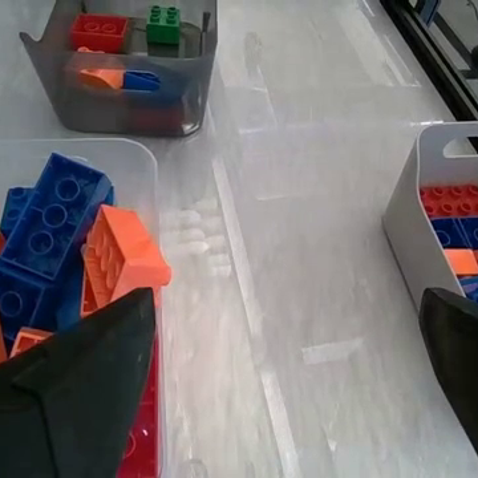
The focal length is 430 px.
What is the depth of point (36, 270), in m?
0.225
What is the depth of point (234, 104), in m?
0.411
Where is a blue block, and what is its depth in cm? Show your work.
Position in the image: (73, 186)
Opposite edges: (31, 271), (86, 166)
Span in pixels = sqrt((86 - 31)^2 + (271 - 166)^2) = 119 px
True span: about 6.5 cm
Depth = focal length * true span / span in pixels = 430 * 6.5 / 119 = 23.5 cm
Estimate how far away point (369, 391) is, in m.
0.270
